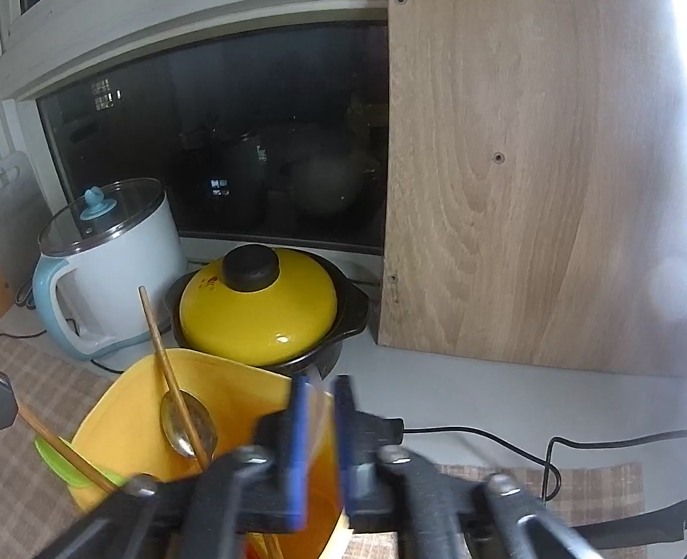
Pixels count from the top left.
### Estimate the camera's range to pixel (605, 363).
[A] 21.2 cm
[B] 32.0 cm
B

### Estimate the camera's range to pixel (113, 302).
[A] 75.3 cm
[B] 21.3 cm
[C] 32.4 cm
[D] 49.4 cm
C

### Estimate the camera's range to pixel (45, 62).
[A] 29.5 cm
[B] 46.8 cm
A

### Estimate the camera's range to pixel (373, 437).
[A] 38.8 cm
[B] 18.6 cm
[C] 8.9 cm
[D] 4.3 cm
C

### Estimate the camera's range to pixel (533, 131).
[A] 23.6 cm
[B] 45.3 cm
A

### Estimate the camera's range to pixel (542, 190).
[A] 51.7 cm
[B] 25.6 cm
B

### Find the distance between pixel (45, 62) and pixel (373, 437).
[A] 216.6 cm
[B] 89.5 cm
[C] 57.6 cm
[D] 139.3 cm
C

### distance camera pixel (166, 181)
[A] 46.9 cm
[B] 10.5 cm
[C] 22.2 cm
A

